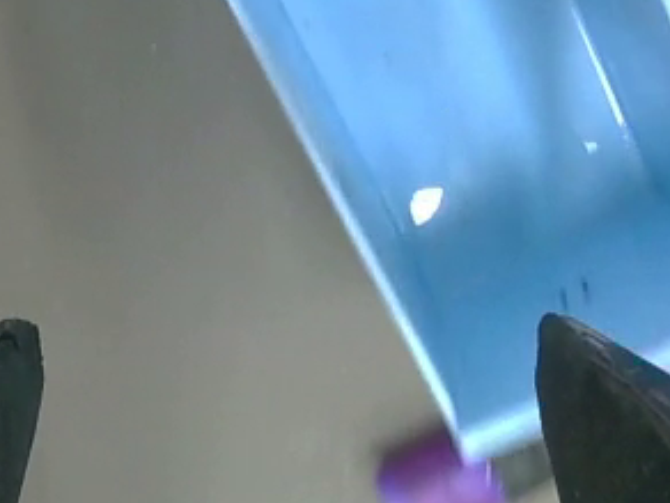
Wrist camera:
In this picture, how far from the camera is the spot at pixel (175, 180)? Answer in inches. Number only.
9.7
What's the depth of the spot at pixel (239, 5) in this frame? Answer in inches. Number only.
6.6
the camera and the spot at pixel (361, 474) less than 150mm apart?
No
